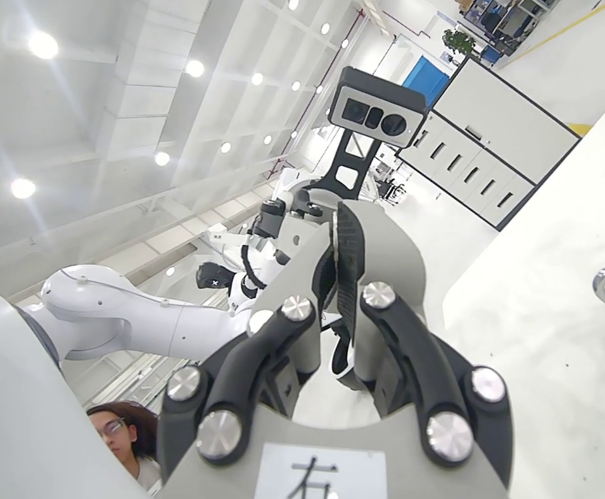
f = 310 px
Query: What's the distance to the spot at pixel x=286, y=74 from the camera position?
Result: Roughly 17.7ft.
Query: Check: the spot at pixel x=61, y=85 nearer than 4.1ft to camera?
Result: no
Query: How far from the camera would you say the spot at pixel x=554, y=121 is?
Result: Approximately 4.8ft.
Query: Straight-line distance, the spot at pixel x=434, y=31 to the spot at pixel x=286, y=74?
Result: approx 9.2ft
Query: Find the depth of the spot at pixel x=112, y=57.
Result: Roughly 10.4ft from the viewpoint.
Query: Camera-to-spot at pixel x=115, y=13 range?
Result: Somewhere near 9.5ft.
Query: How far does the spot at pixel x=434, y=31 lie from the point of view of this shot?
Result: 16.5ft from the camera.
